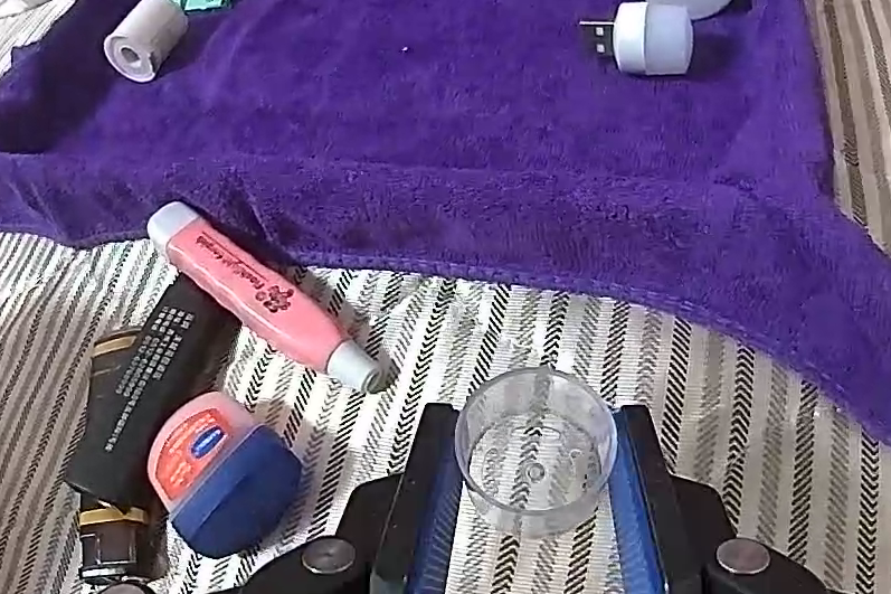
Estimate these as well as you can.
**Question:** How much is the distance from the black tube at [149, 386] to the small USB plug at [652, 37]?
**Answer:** 7.0 inches

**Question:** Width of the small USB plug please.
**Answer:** 0.9 inches

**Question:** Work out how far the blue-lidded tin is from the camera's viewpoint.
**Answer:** 5.6 inches

